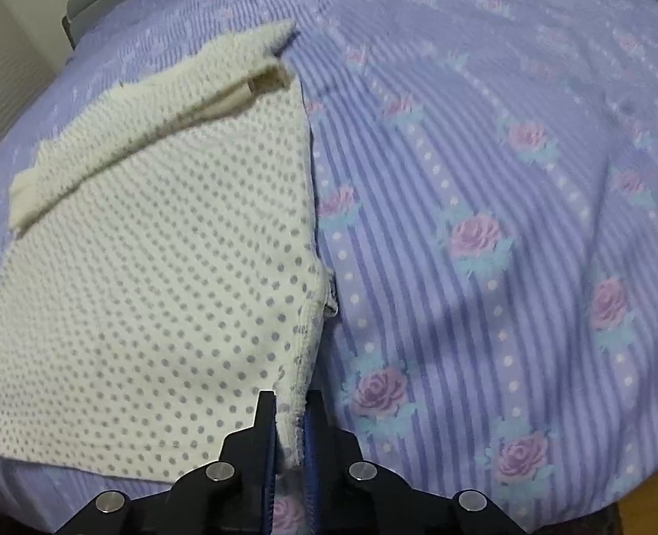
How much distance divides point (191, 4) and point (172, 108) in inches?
18.42

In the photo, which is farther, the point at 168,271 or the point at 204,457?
the point at 168,271

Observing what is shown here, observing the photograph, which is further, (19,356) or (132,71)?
(132,71)

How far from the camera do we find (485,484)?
0.103m

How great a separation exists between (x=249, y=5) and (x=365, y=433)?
18.04 inches

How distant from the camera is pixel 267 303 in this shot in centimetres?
13.6

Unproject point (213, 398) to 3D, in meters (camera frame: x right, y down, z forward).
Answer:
(-0.044, 0.050, 0.127)

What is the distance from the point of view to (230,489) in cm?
6.7

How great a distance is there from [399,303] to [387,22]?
24.3cm

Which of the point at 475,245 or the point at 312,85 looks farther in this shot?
the point at 312,85

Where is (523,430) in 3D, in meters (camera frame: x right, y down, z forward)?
(0.072, 0.056, 0.107)

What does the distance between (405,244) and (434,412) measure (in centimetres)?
6.5

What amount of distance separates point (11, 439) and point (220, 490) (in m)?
0.195

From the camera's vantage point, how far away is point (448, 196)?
0.147 m

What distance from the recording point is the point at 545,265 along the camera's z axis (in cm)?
12.3

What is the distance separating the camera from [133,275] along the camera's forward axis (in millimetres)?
177

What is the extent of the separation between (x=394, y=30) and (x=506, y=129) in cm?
14.5

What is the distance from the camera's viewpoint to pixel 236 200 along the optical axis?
0.184 m

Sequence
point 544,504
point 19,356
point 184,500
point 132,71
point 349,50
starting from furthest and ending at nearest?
point 132,71 → point 349,50 → point 19,356 → point 544,504 → point 184,500

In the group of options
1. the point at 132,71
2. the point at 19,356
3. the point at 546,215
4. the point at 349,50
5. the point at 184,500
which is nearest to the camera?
the point at 184,500

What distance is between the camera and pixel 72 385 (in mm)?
148

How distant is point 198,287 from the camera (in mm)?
160

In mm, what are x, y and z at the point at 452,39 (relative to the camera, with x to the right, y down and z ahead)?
(92, -162, 208)
